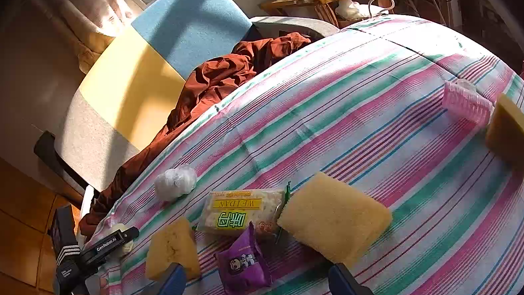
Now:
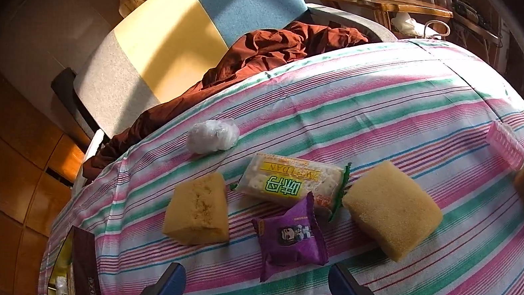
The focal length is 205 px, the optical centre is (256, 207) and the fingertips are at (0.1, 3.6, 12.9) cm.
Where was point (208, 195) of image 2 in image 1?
[175, 240]
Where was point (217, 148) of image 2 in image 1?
[180, 193]
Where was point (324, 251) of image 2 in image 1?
[268, 275]
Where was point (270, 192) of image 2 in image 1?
[221, 228]
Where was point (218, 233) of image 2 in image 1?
[189, 271]
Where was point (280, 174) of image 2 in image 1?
[229, 209]
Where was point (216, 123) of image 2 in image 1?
[173, 172]
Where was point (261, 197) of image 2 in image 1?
[218, 233]
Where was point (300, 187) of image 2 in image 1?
[245, 218]
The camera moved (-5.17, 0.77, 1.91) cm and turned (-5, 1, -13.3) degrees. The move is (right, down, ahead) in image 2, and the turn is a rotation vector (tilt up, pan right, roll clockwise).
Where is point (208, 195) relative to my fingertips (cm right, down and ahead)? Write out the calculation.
In image 1: (175, 240)
Lens distortion: too large to triangulate
Estimated depth ~ 19.6 cm
Right of the camera = (x - centre x) * depth / focal length = (208 - 256) * 19.6 / 205 = -4.6 cm
Down from the camera = (y - centre y) * depth / focal length = (195 - 207) * 19.6 / 205 = -1.1 cm
From the fingertips = (right, down, depth) - fingertips = (-4.6, -1.1, 19.6) - (0.1, 3.6, 12.9) = (-4.7, -4.7, 6.7) cm
Between the fingers? no
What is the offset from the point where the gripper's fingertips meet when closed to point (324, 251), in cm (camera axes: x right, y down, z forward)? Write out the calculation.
In image 1: (268, 275)
Lens distortion: small
With the camera's turn undone = (268, 275) rotated by (5, -1, 13.3) degrees = (251, 256)
Disparity in x = 251 - 324 = -73 px
Pixels from centre = 251 - 256 = -5 px
Depth = (focal length * move right - pixels from centre * move ahead) / disparity = (205 * (-5.17) - (-5) * 1.91) / (-73) = (-1059.85 - (-9.55)) / (-73) = -1050.3 / (-73) = 14.4 cm
Right of the camera ~ 5.1 cm
Down from the camera ~ 3.3 cm
From the fingertips = (right, down, depth) - fingertips = (5.1, 3.3, 14.4) - (0.1, 3.6, 12.9) = (5.0, -0.3, 1.5) cm
Between the fingers? no
